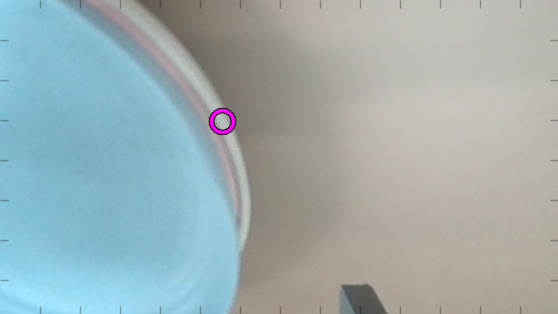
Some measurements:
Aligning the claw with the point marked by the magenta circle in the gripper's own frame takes 18 millimeters right and 39 millimeters up.
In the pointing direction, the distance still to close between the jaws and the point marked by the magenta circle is 37 millimeters.
